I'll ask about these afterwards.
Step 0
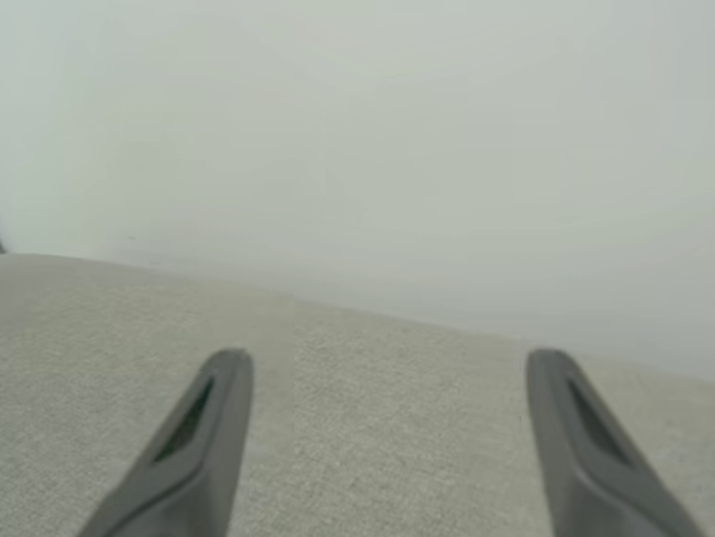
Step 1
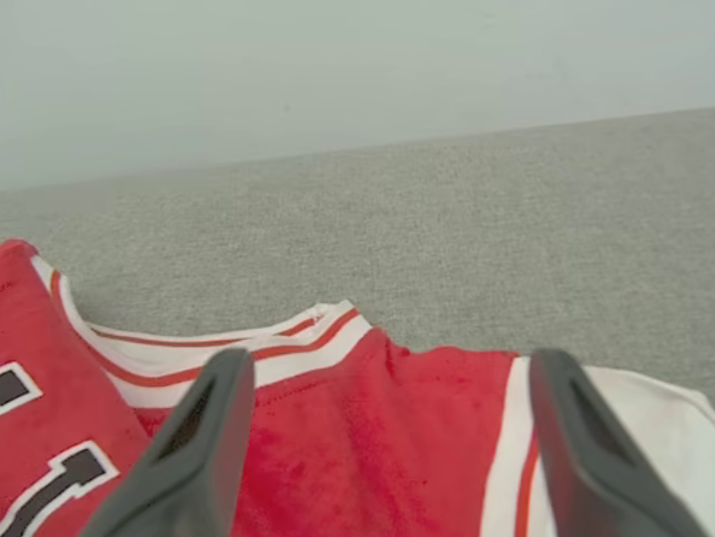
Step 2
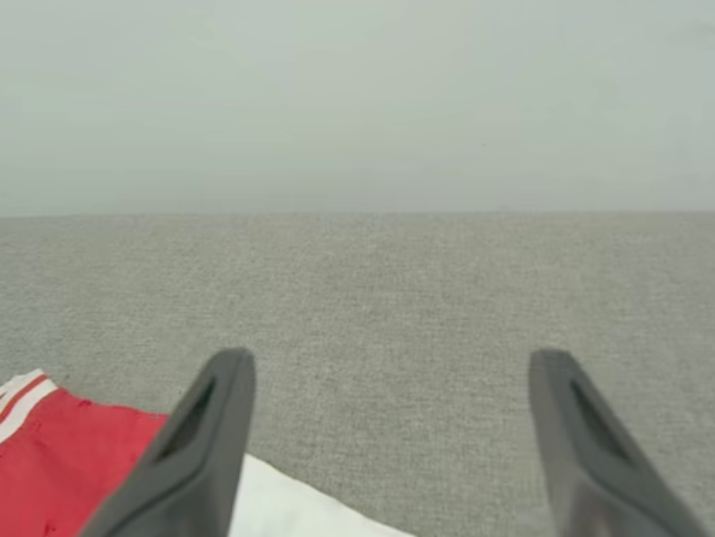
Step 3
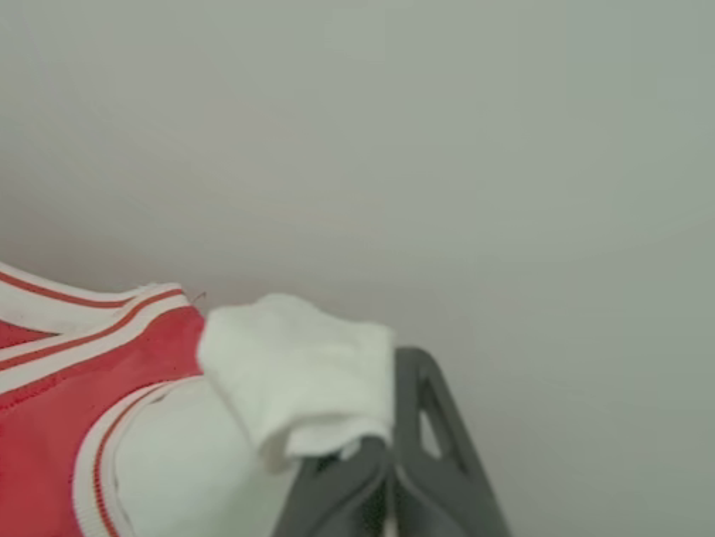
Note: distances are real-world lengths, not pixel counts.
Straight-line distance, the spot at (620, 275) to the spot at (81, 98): 23.7 centimeters.
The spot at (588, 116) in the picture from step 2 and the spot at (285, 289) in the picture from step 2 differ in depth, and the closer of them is the spot at (285, 289) in the picture from step 2.
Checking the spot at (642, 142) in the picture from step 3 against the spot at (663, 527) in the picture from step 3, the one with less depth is the spot at (642, 142) in the picture from step 3.
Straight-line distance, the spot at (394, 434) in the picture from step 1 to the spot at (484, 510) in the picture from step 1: 3.7 centimeters.
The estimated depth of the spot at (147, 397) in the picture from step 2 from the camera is 30.9 centimeters.
